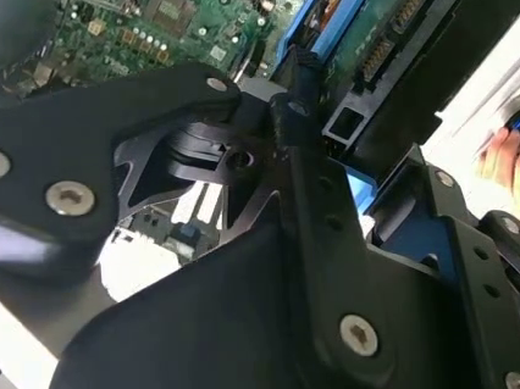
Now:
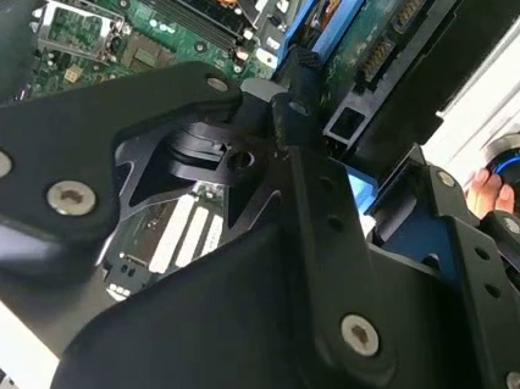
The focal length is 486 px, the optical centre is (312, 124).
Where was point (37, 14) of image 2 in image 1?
out of view
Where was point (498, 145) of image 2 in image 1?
[515, 104]
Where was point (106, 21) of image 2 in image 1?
out of view
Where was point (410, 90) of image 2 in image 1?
moved
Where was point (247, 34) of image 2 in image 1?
out of view
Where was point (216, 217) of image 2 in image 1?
hidden
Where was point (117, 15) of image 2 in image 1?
out of view
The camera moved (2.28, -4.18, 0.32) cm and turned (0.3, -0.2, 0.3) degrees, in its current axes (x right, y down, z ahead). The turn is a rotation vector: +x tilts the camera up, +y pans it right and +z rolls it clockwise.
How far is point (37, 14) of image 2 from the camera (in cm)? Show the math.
In image 1: out of view, so can't triangulate
Depth ≈ 40.2 cm
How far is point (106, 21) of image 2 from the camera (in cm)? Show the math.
In image 1: out of view, so can't triangulate
Depth ≈ 42.4 cm
